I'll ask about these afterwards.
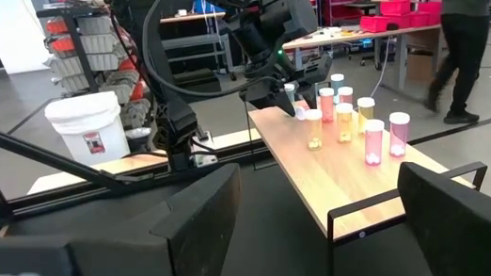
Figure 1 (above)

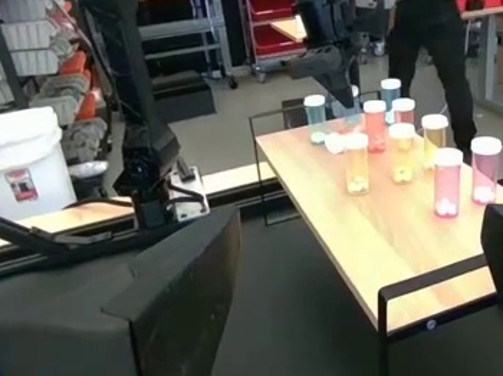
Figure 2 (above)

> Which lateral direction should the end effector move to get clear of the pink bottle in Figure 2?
left
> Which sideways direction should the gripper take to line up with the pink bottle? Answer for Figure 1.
right
